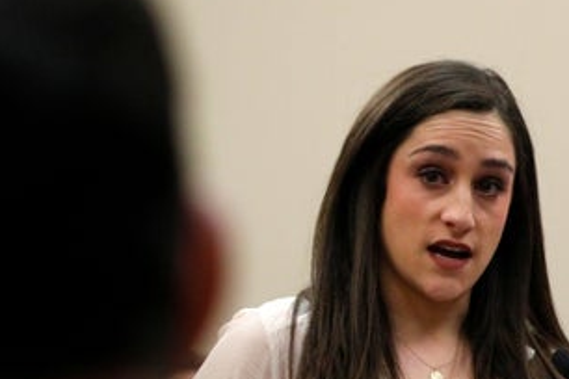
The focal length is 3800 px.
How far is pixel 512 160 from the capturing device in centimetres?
533

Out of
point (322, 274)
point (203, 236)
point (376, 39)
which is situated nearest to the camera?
point (203, 236)

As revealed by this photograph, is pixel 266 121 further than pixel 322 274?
Yes

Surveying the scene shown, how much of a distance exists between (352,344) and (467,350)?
0.32 metres

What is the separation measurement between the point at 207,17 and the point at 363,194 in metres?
7.62

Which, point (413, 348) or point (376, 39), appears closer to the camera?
point (413, 348)

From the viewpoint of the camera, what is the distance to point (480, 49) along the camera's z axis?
1210 centimetres

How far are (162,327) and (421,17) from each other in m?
10.8

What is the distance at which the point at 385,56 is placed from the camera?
1237 centimetres

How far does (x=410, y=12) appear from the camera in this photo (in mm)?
12322

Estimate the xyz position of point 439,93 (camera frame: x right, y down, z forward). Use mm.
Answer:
(214, -132, 5247)

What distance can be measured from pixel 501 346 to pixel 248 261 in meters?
7.05

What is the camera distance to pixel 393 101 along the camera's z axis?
5.26 meters

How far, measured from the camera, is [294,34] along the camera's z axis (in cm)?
1262

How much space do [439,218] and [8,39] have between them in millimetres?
3738

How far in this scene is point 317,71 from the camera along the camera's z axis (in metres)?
12.5

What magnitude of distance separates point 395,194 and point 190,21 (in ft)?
25.3

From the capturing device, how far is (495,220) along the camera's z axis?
5.26 metres

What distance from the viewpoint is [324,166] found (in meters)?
12.5

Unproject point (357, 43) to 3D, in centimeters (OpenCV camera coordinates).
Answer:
(24, -48, 1243)

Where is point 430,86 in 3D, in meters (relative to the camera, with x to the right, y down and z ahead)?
(0.20, -0.14, 5.25)

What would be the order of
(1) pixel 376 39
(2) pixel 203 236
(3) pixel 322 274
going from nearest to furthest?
1. (2) pixel 203 236
2. (3) pixel 322 274
3. (1) pixel 376 39
